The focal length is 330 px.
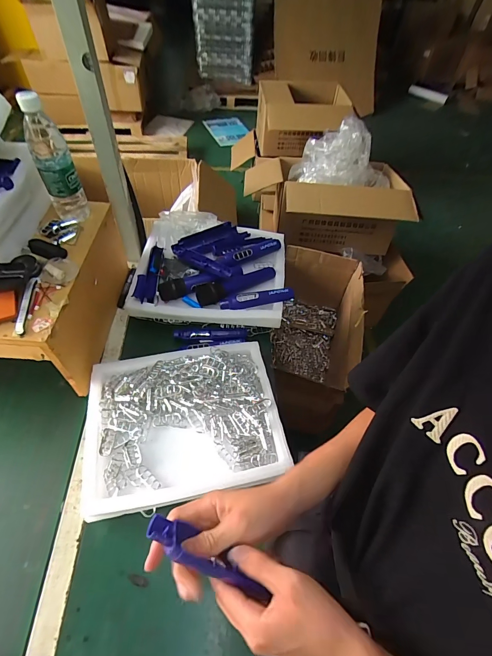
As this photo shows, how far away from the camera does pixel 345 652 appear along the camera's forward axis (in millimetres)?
267

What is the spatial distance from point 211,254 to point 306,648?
729 mm

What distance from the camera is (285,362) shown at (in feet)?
4.154

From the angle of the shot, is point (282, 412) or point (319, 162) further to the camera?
point (319, 162)

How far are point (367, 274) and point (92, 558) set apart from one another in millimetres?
1434

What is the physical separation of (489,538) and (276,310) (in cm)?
55.0

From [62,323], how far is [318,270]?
91.9 centimetres

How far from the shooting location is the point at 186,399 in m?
0.652

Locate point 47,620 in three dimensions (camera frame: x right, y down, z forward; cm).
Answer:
(-28.7, 42.4, 48.1)

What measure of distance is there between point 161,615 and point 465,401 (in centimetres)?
53.0

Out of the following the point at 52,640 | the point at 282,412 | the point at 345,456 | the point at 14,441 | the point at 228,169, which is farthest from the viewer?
the point at 228,169

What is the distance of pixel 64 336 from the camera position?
1.887 ft

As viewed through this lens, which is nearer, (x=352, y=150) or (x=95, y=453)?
(x=95, y=453)

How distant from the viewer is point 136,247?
91.0 cm

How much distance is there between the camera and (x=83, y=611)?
1.602 feet

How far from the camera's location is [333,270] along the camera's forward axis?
1234mm

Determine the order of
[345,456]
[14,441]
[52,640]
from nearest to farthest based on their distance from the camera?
[345,456], [52,640], [14,441]

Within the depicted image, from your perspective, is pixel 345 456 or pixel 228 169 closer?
pixel 345 456

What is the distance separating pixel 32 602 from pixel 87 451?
0.216m

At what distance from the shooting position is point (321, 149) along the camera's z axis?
1.452 metres

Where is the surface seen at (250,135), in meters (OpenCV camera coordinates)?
(0.033, -1.317, 2.271)

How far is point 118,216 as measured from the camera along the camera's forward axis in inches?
32.64

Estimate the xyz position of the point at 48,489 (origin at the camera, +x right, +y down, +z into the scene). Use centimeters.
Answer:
(-34.9, 28.6, 58.8)
